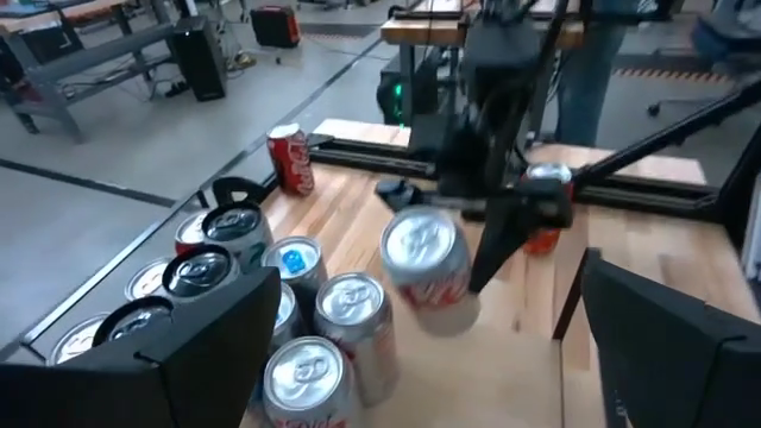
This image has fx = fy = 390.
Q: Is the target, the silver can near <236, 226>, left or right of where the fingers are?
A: left
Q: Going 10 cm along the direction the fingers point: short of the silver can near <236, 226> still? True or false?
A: true
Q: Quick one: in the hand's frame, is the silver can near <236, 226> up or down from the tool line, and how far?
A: down: 6.9 cm
